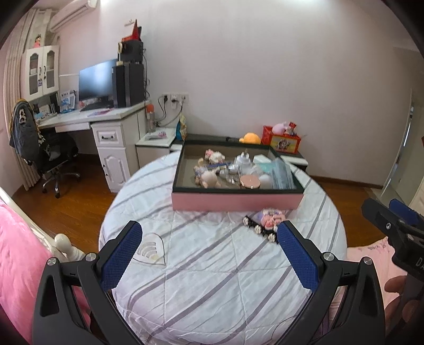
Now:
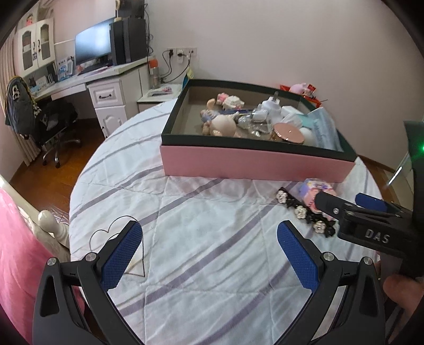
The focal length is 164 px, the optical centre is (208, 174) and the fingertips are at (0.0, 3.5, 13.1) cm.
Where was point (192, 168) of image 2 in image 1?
[190, 206]
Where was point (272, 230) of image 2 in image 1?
[238, 239]
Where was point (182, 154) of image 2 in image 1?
[184, 198]
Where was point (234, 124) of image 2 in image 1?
[216, 177]
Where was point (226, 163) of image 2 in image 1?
[210, 202]
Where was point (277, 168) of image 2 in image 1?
[243, 204]
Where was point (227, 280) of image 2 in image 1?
[212, 265]
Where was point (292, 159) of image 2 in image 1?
[254, 197]
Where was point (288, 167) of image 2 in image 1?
[251, 203]
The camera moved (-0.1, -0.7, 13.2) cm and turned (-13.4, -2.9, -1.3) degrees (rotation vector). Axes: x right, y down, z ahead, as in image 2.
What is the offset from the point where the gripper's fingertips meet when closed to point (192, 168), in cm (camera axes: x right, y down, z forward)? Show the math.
Match in image 1: (190, 206)
Lens distortion: small
With the camera's turn undone = (190, 206) rotated by (13.4, 2.9, 1.3) degrees = (198, 167)
Shift in x = 198 - 192 = 6 px, too small to triangulate
Depth: about 19.2 cm
Right of the camera = (x - centre x) * depth / focal length = (192 - 208) * 19.2 / 164 = -1.9 cm
Down from the camera = (y - centre y) * depth / focal length = (168 - 174) * 19.2 / 164 = -0.7 cm
From the fingertips = (right, down, depth) - fingertips = (-1.9, -0.7, 19.2) - (0.0, 3.5, 13.1) = (-1.9, -4.2, 6.1) cm
Would the fingertips close on that exact spot? no
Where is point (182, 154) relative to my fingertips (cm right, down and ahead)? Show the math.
Match in image 1: (184, 198)
Lens distortion: too large to triangulate
Depth: about 17.7 cm
Right of the camera = (x - centre x) * depth / focal length = (182 - 208) * 17.7 / 164 = -2.8 cm
Down from the camera = (y - centre y) * depth / focal length = (154 - 174) * 17.7 / 164 = -2.2 cm
From the fingertips = (right, down, depth) - fingertips = (-2.8, -2.2, 17.7) - (0.0, 3.5, 13.1) = (-2.8, -5.7, 4.6) cm
Would the fingertips close on that exact spot? no
